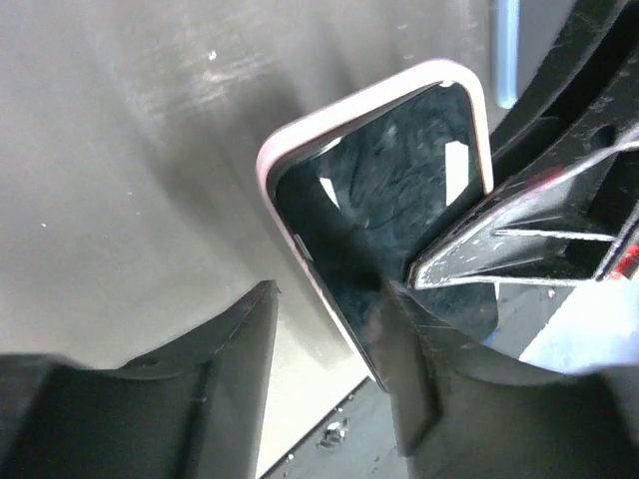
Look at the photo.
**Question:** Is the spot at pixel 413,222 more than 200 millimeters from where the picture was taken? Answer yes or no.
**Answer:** no

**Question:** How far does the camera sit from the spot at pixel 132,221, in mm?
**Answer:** 141

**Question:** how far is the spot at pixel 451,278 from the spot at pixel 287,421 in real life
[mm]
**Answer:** 121

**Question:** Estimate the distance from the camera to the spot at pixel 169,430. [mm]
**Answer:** 58

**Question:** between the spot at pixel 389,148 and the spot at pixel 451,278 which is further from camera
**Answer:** spot at pixel 451,278

